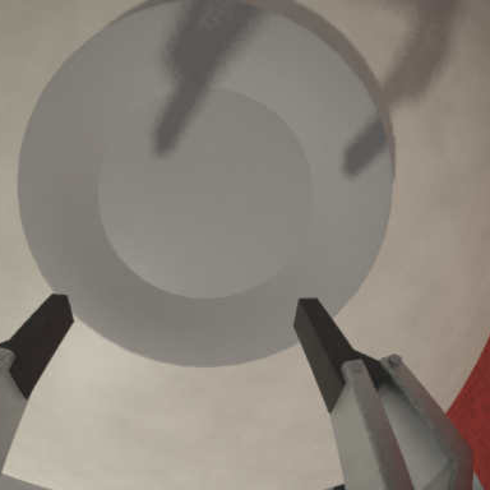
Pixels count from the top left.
| the surface at <371, 54> left/right of gripper | Right |
| the surface at <306, 396> left/right of gripper | Right |
| tool tip to the plate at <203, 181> along axis | 6.4 cm |
| jaw tips to the surface at <371, 54> forward along the approach axis | 7.0 cm |
